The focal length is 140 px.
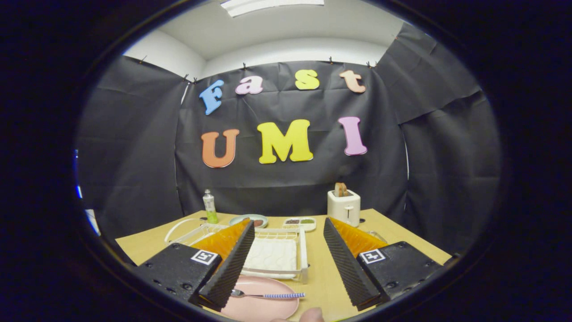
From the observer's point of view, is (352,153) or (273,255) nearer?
(273,255)

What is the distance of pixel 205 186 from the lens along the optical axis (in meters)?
0.871

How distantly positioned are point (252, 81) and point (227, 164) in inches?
29.46

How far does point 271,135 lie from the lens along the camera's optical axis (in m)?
0.886

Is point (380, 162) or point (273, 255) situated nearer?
point (273, 255)

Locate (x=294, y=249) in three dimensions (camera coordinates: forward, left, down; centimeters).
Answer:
(38.3, -1.3, 31.3)

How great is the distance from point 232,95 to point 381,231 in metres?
1.291

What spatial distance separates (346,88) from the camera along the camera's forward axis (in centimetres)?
88.4

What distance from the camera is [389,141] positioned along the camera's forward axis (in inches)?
31.76

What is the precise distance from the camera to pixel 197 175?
2.862 ft

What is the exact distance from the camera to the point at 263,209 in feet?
2.784

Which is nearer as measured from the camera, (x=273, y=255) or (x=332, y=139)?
(x=273, y=255)

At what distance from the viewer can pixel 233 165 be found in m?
0.877

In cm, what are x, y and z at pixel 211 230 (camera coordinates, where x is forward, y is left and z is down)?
(50.6, 34.9, 33.5)

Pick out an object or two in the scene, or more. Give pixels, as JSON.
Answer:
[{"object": "tan table", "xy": [321, 277]}]

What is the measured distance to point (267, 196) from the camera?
0.854 meters

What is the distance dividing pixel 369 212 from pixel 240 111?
3.500ft

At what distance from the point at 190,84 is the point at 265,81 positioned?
0.793 metres
